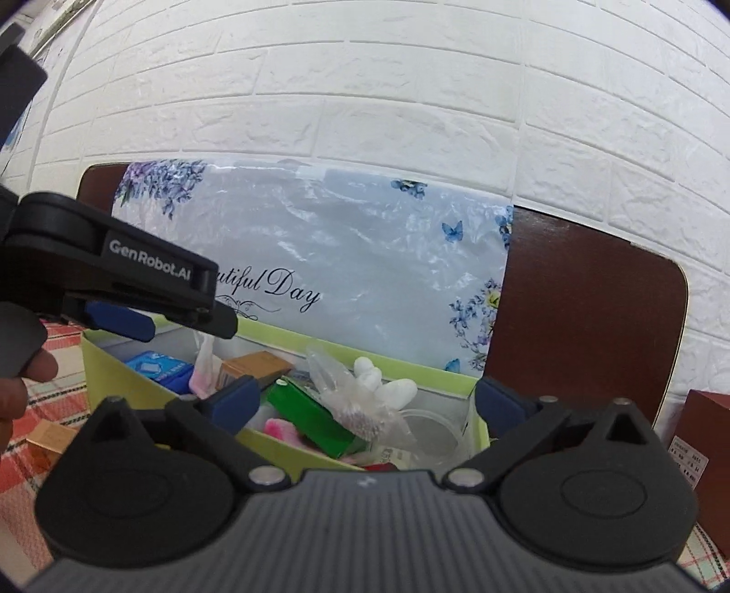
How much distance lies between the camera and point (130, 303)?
4.24 inches

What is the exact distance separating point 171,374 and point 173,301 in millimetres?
122

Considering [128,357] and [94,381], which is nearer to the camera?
[94,381]

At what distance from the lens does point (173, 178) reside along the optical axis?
13.45 inches

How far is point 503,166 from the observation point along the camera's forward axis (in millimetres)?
288

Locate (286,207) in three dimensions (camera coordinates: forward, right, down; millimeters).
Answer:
(310, -76, -83)

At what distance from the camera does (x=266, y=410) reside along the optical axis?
0.195m

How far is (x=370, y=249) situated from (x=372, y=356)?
9.2 centimetres

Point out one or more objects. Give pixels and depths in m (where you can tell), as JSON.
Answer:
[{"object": "green box", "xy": [310, 417], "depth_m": 0.189}, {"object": "brown box", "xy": [707, 438]}]

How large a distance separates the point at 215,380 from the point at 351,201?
189 millimetres

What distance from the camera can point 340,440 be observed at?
181 millimetres

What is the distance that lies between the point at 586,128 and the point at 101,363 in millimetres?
469

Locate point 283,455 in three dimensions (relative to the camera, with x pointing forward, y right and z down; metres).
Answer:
(0.138, -0.037, 0.072)

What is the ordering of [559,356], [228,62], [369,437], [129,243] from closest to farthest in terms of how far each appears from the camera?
[129,243]
[369,437]
[559,356]
[228,62]

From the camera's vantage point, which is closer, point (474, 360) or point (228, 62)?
point (474, 360)

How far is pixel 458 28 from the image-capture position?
28.2 cm

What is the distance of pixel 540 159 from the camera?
27.9 centimetres

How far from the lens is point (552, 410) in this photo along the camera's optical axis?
0.080 m
